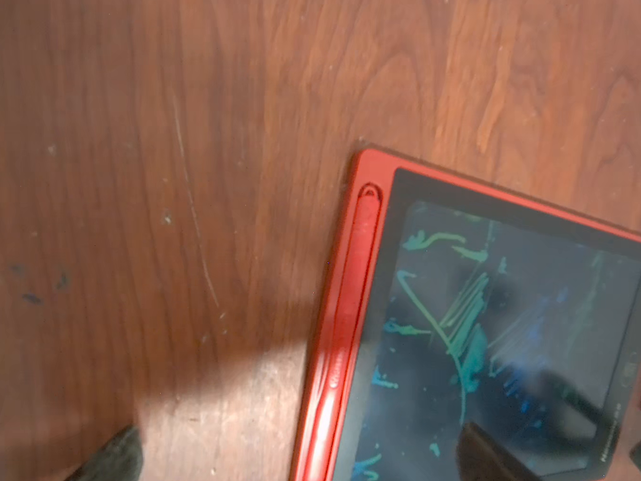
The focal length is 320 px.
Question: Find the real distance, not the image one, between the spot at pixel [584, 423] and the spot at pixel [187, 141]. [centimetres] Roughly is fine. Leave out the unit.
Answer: 25

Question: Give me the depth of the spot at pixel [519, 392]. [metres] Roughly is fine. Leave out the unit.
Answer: 0.16

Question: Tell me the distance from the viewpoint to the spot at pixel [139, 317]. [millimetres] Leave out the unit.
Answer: 90

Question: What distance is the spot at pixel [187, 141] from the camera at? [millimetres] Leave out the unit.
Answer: 89

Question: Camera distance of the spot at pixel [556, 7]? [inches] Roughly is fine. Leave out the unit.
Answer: 5

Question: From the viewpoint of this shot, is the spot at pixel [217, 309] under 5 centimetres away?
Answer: No.

